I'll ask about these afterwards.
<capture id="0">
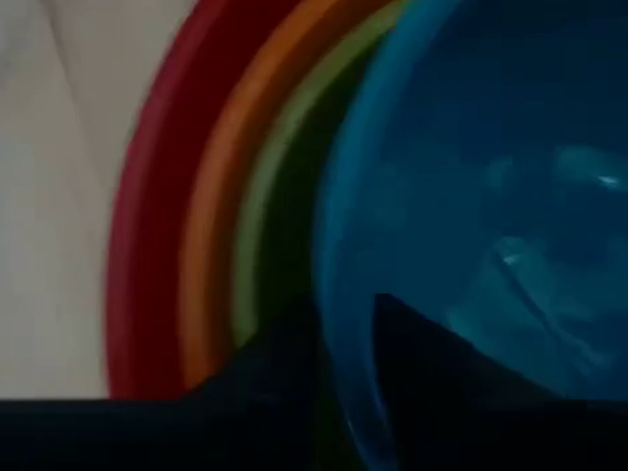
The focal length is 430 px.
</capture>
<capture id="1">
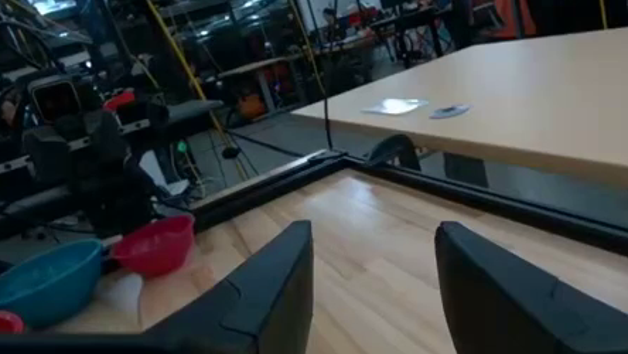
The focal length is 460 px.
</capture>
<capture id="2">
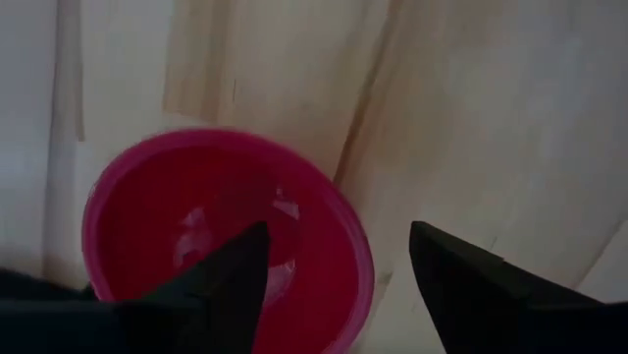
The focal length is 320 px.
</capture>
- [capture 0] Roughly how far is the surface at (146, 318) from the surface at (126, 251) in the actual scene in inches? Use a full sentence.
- The real-world distance between the surface at (146, 318) and the surface at (126, 251) is approximately 0.6 inches.
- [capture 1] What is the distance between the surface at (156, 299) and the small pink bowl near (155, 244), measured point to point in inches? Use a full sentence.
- Measured point to point, the surface at (156, 299) and the small pink bowl near (155, 244) are 4.9 inches apart.
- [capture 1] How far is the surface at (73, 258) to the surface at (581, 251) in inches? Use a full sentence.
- The distance separating the surface at (73, 258) and the surface at (581, 251) is roughly 24.9 inches.
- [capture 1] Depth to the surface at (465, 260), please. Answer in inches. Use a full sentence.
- The distance from the camera to the surface at (465, 260) is 3.4 inches.
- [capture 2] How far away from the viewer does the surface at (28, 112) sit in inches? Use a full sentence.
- By my estimate, the surface at (28, 112) is 6.6 inches from the camera.
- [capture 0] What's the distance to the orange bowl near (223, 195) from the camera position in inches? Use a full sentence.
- From the lens, the orange bowl near (223, 195) is about 4.3 inches away.
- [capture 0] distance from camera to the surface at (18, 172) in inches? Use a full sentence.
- From where the picture was taken, the surface at (18, 172) is about 8.8 inches away.
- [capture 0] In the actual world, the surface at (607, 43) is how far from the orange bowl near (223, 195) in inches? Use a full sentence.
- The vector from the surface at (607, 43) to the orange bowl near (223, 195) has a length of 4.4 inches.
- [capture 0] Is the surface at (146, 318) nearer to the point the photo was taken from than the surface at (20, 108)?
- Yes
